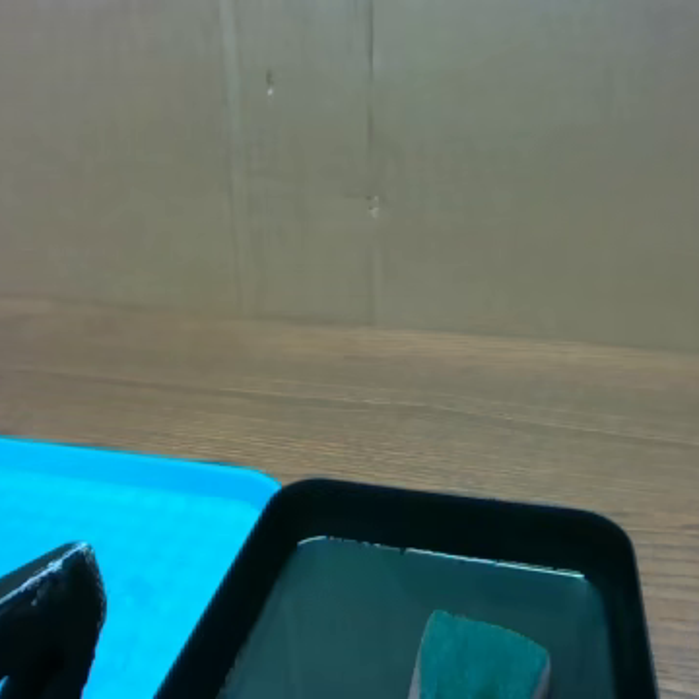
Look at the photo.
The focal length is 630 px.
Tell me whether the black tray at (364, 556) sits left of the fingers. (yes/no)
Yes
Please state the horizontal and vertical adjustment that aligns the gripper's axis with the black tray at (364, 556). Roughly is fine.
Left 2 cm, down 18 cm
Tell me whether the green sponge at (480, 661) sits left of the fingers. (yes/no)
No
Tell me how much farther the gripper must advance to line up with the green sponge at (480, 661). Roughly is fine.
11 cm
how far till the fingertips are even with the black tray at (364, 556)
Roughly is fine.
20 cm
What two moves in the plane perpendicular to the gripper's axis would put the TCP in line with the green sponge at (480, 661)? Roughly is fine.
Right 3 cm, down 15 cm
